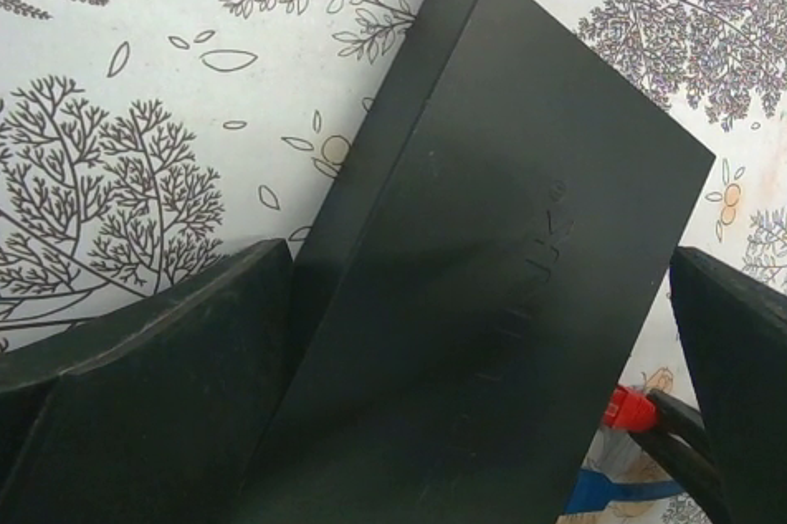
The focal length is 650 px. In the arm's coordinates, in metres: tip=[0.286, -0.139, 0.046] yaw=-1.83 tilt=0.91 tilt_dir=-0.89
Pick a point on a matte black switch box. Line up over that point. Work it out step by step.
Matte black switch box: at (481, 266)
Going straight down, the gripper lands at: (472, 256)
Offset right in the image ≈ 0.003 m
Offset up in the image ≈ -0.003 m
Image right, in the arm's axes = (cos(yaw), sin(yaw)) = (cos(-1.83), sin(-1.83)) = (-0.256, -0.967)
Image up, in the arm's axes = (-sin(yaw), cos(yaw)) = (0.967, -0.256)
Move = offset right * image right + offset up * image up = 0.003 * (-0.256, -0.967) + (-0.003) * (0.967, -0.256) = (-0.004, -0.002) m
New position = tip + move = (0.286, -0.139) + (-0.004, -0.002) = (0.282, -0.141) m
Length of the move = sqrt((-0.004)^2 + (-0.002)^2) = 0.004 m
Lined up to begin with (within 0.02 m)? 0.004 < 0.02, so yes
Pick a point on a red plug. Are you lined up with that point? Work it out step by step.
Red plug: at (632, 414)
Going straight down, the gripper lands at: (472, 256)
Offset right in the image ≈ 0.072 m
Offset up in the image ≈ -0.070 m
Image right, in the arm's axes = (cos(yaw), sin(yaw)) = (cos(-1.83), sin(-1.83)) = (-0.256, -0.967)
Image up, in the arm's axes = (-sin(yaw), cos(yaw)) = (0.967, -0.256)
Move = offset right * image right + offset up * image up = 0.072 * (-0.256, -0.967) + (-0.070) * (0.967, -0.256) = (-0.086, -0.052) m
New position = tip + move = (0.286, -0.139) + (-0.086, -0.052) = (0.200, -0.191) m
Length of the move = sqrt((-0.086)^2 + (-0.052)^2) = 0.100 m
Lined up (within 0.02 m)? 0.100 >= 0.02, so no
